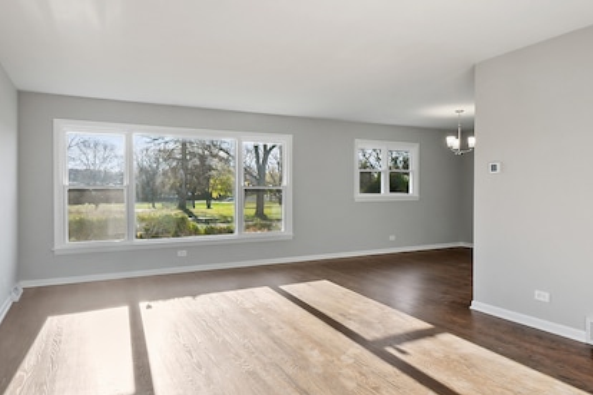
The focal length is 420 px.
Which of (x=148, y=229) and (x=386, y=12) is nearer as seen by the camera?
(x=386, y=12)

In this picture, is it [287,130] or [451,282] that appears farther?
[287,130]

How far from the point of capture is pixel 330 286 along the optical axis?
218 inches

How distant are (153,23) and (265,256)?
452cm

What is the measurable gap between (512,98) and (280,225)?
4328 mm

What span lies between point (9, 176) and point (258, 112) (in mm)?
3679

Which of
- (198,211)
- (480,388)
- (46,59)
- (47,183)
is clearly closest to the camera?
(480,388)

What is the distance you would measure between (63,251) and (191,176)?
2113 millimetres

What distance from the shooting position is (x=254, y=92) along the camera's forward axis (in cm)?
570

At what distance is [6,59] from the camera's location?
4.28 m

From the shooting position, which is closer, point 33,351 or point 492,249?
point 33,351

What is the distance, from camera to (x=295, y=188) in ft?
24.6

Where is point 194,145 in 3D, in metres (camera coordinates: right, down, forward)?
(-1.64, -0.82, 6.76)

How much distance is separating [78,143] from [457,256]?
6834 mm

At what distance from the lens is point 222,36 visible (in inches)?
146

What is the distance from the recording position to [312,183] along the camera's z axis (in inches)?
302

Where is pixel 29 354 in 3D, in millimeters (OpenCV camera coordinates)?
(-2129, 1256, 3250)

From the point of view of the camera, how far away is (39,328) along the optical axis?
3870 millimetres

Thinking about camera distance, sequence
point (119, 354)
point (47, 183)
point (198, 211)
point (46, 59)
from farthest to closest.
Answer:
1. point (198, 211)
2. point (47, 183)
3. point (46, 59)
4. point (119, 354)

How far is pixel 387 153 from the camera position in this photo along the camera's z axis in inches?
339

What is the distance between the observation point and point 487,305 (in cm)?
436

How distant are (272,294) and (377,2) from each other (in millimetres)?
3439

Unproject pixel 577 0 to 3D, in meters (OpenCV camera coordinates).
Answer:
(2.01, -1.39, 3.07)
